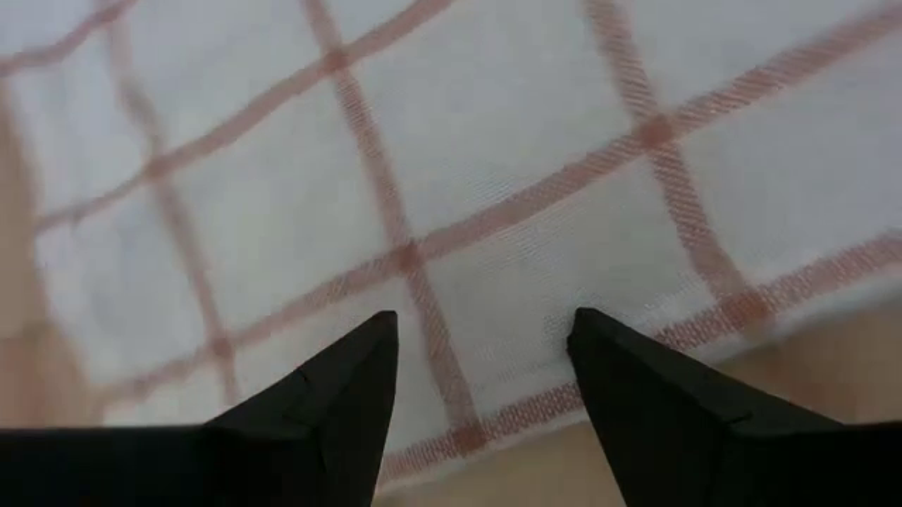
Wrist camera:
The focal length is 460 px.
The cloth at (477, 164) lies ahead of the gripper tips, along the gripper axis, by 2.3 cm.
In the end effector frame, the vertical misalignment between the approach axis and the cloth is 3.6 cm up.
Centering the tool tip on the cloth calls for a sideways translation of 0.3 cm left.
